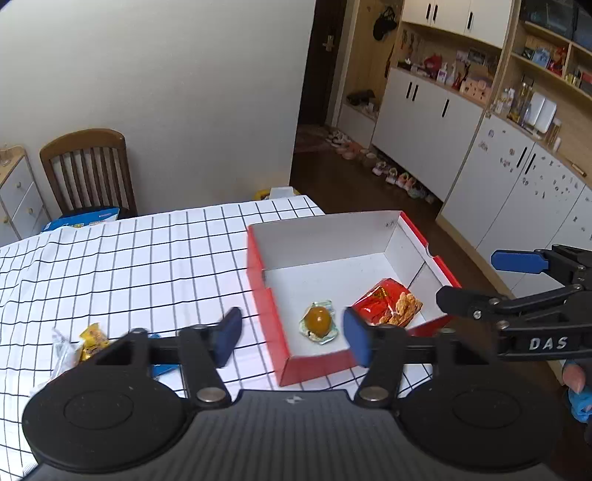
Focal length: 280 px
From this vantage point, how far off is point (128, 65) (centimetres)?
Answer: 72.9 cm.
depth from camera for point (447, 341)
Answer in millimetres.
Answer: 81 mm.
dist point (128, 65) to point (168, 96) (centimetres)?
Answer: 22.2 cm.
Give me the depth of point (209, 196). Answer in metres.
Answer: 1.305 m.
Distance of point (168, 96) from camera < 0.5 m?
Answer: No.
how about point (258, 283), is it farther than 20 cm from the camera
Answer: Yes.
